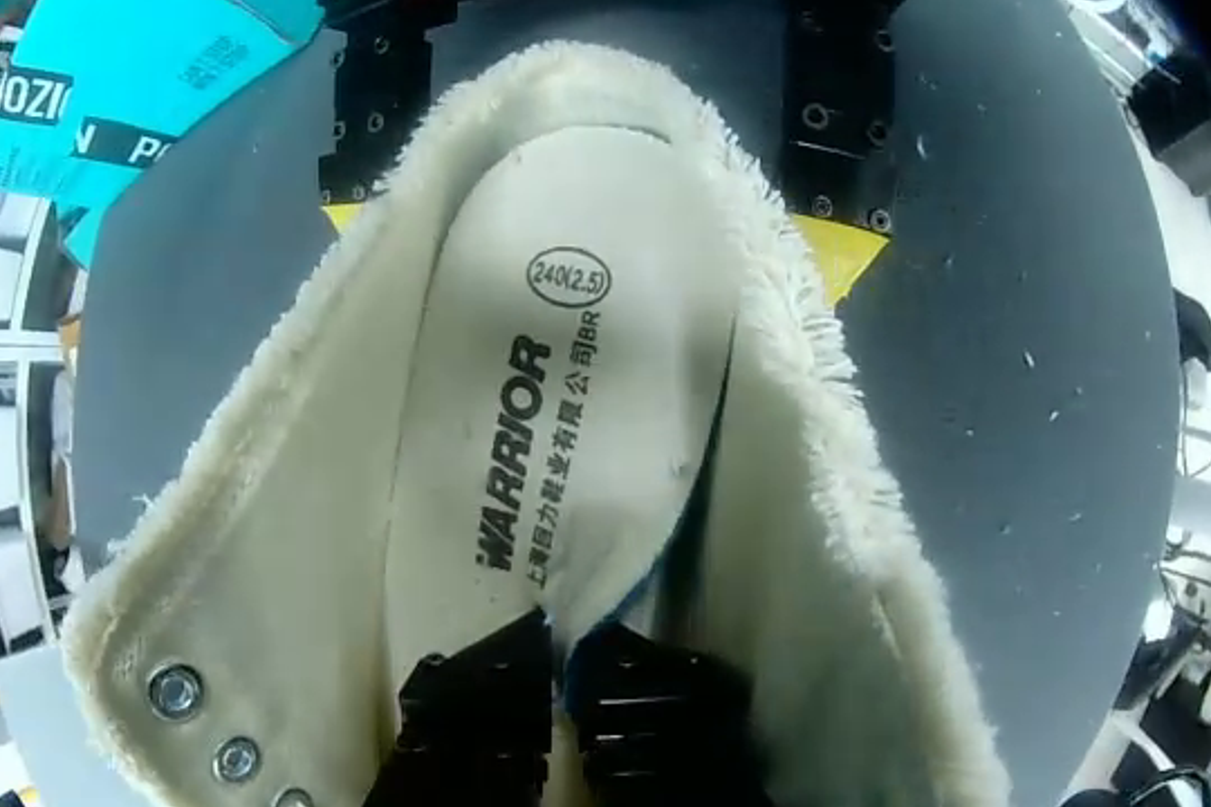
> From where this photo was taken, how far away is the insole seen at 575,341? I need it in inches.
Approx. 3.5 in
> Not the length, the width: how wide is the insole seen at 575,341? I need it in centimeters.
Approx. 6.0 cm
